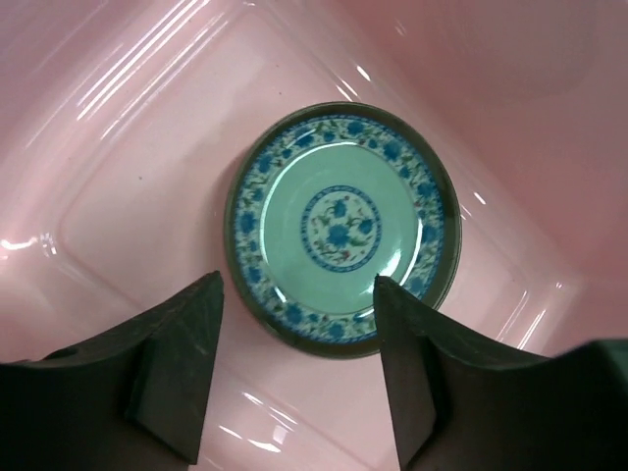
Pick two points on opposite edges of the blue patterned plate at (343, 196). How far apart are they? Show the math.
True size ≈ 14.8 cm
Edges: (243, 297), (437, 157)
Size in pixels = √((437 - 243)² + (297 - 157)²) = 239 px
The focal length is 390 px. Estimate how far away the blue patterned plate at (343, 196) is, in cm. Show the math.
Depth = focal length × true size / size in pixels = 390 × 14.8 / 239 = 24.2 cm
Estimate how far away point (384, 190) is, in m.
0.24
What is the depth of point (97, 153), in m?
0.22
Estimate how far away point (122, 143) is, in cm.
22.4
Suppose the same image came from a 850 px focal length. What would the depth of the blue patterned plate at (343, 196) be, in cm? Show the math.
Depth = focal length × true size / size in pixels = 850 × 14.8 / 239 = 52.6 cm
